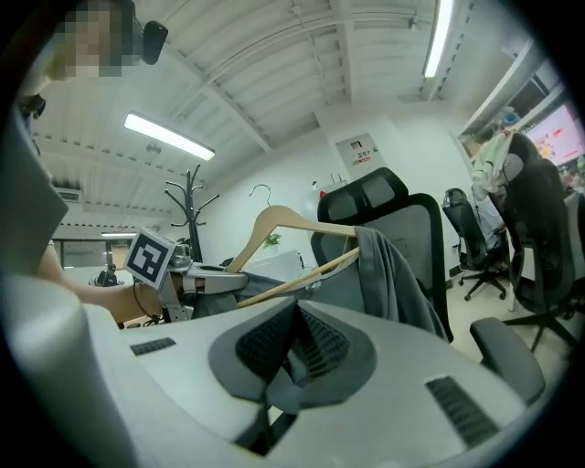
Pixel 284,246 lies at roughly 75.9 in from the camera.
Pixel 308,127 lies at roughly 73.7 in from the camera.
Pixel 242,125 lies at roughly 57.3 in from the camera.
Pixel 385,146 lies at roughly 52.2 in from the camera.
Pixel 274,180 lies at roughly 79.7 in from the camera.
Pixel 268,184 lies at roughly 81.0 in from the camera.
